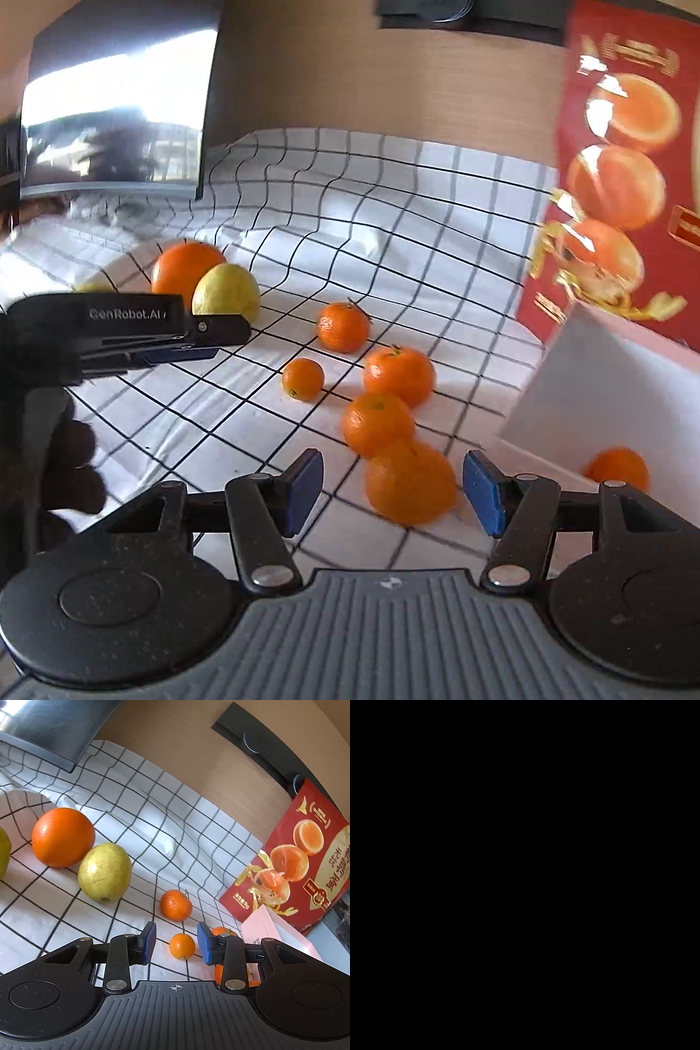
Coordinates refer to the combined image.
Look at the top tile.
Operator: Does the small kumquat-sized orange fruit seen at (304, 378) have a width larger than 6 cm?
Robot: No
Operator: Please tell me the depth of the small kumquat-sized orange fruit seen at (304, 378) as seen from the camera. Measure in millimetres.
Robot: It's about 275 mm away.
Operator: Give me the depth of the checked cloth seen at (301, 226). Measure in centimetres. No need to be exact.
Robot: I'd estimate 46 cm.
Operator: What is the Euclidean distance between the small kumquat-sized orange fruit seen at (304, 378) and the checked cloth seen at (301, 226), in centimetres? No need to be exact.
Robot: Close to 26 cm.
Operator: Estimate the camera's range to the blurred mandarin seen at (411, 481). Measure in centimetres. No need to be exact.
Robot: I'd say 19 cm.
